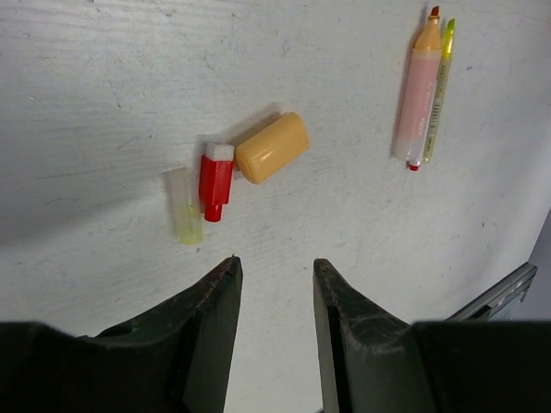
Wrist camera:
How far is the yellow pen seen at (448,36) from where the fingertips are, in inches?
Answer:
approx 8.7 inches
